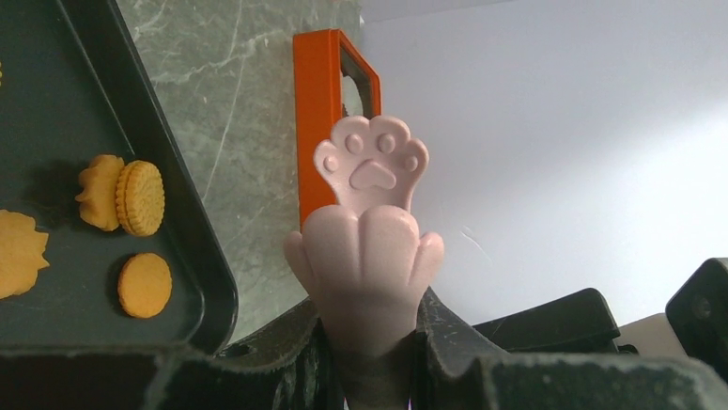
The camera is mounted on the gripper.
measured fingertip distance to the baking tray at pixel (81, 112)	22.1 centimetres
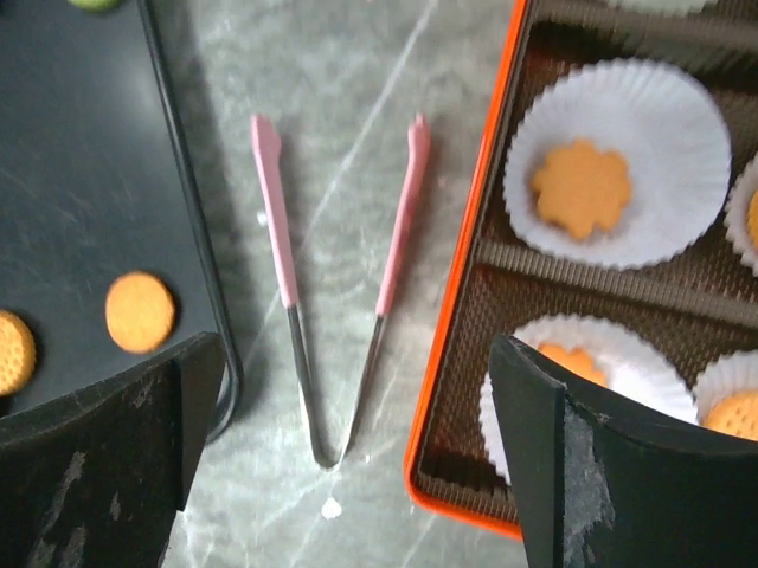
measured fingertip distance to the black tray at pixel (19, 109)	28.8 centimetres
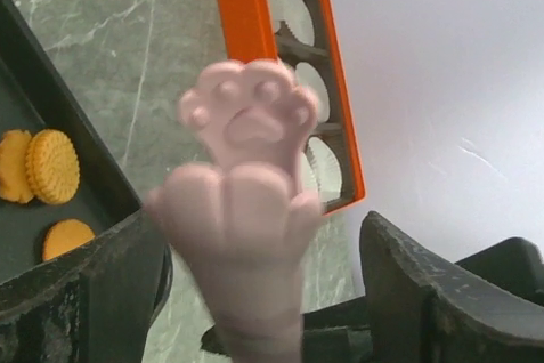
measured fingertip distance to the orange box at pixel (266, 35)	40.8 centimetres
